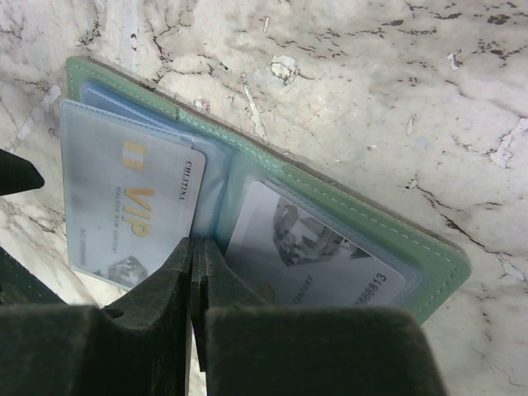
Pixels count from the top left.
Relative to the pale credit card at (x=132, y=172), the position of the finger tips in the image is lower.
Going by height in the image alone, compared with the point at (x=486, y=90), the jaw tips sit lower.
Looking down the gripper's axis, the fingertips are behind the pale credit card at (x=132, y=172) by 0.017 meters.
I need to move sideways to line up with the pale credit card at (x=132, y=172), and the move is 0.025 meters left.
